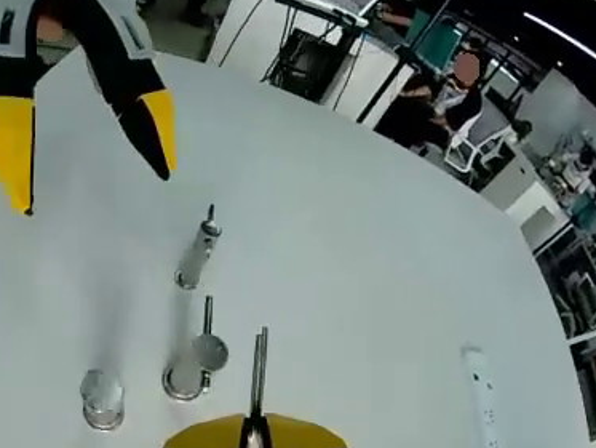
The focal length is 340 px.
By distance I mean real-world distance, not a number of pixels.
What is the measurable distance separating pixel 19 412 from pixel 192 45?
2.934 metres

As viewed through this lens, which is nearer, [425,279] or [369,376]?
[369,376]

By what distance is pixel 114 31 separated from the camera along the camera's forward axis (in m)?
0.134

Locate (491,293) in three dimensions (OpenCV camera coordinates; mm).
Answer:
(342, 106, 512)

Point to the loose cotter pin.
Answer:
(259, 372)

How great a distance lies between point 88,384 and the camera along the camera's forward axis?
0.111 metres

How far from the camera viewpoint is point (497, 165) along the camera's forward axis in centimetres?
324.5

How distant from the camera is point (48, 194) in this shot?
22.7cm

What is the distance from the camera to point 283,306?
275 mm

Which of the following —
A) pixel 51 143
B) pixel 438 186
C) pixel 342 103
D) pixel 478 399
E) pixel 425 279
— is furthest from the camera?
pixel 342 103

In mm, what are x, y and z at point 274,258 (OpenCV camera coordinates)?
(-21, 31, 305)

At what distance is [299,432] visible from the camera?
86 millimetres

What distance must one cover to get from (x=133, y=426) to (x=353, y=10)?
0.690 meters

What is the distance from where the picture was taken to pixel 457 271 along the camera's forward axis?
48.4cm

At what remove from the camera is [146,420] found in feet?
0.540

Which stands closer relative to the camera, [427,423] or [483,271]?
[427,423]

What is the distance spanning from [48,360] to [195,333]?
10.5 cm

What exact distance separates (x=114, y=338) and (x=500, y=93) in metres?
5.351
